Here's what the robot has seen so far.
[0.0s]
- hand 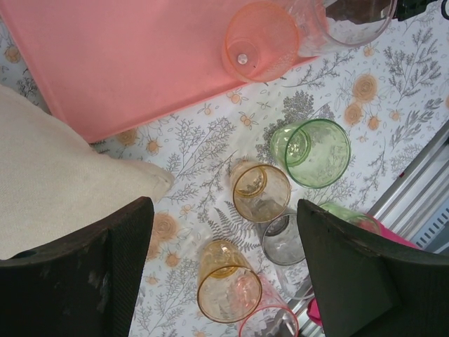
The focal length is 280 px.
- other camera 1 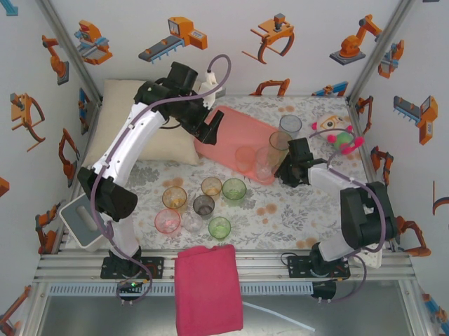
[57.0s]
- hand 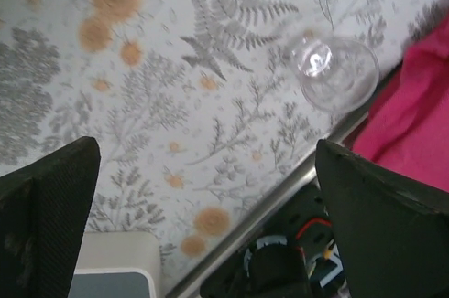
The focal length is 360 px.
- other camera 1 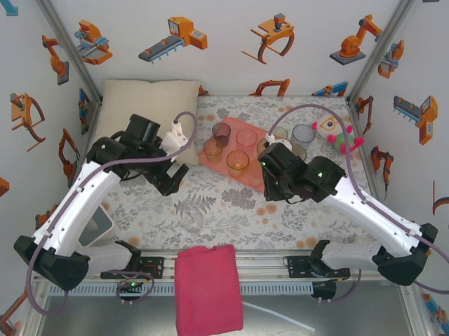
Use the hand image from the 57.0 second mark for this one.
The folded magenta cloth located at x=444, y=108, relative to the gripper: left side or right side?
right
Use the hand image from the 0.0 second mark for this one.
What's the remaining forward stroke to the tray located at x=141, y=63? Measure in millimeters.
248
